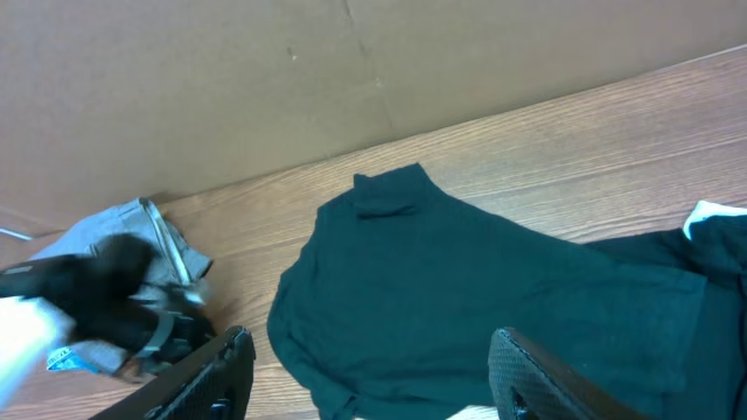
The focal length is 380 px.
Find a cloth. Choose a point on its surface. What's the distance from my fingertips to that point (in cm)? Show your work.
Where the fingertips would meet: pixel (369, 347), depth ≈ 9.5 cm
Cloth: pixel (418, 273), depth ≈ 60.0 cm
Ahead = object depth − fingertip depth = 60.0 − 9.5 = 50.5 cm
Right of the fingertips ≈ 7.7 cm
Down from the fingertips ≈ 6.8 cm
Total distance = √(ahead² + right² + down²) = √(50.5² + 7.7² + 6.8²) = 51.5 cm
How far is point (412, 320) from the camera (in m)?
0.569
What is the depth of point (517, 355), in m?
0.079
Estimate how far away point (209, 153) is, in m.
0.717
